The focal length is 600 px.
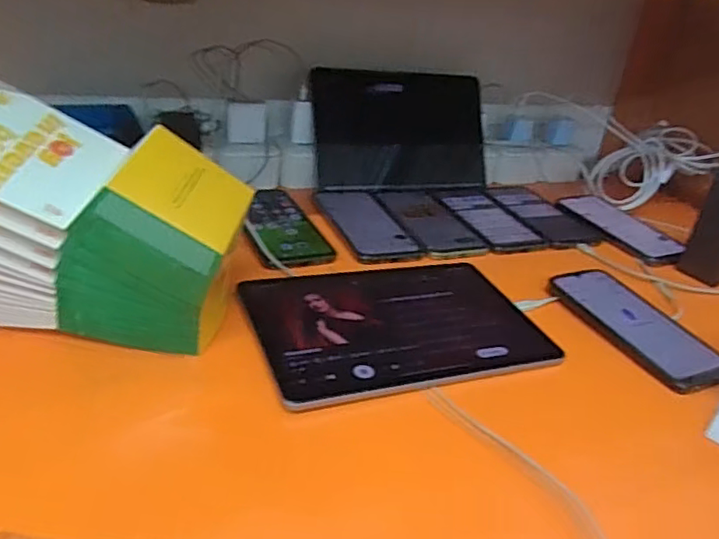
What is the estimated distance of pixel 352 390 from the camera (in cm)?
44.7

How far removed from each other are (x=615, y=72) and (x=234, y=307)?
0.804 meters

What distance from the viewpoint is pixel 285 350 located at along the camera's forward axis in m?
0.465

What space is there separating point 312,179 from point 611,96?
567 millimetres

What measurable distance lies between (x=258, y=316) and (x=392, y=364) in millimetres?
117

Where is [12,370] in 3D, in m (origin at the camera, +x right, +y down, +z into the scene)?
(-0.252, 0.074, 0.439)

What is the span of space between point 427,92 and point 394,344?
445 mm

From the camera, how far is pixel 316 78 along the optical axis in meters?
0.739

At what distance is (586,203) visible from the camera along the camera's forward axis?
0.808 m

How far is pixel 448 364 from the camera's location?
0.485m

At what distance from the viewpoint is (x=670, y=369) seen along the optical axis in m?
0.511

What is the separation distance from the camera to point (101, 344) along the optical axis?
1.511 feet

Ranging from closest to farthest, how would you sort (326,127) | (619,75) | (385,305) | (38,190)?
(38,190)
(385,305)
(326,127)
(619,75)

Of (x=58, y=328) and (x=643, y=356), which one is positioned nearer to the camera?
(x=58, y=328)

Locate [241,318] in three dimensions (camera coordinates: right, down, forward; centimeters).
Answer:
(-9.7, 4.1, 49.7)

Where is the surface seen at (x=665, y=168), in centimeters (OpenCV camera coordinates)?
(42.1, -13.9, 82.5)

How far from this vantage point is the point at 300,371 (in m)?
0.449

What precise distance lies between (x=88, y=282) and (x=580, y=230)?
567 millimetres

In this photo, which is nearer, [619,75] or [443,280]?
[443,280]

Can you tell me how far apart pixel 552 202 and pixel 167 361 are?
0.555 m

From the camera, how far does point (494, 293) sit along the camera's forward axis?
0.592 meters

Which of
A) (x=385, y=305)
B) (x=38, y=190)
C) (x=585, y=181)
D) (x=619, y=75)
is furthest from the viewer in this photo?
(x=619, y=75)

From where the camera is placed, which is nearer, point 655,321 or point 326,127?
point 655,321
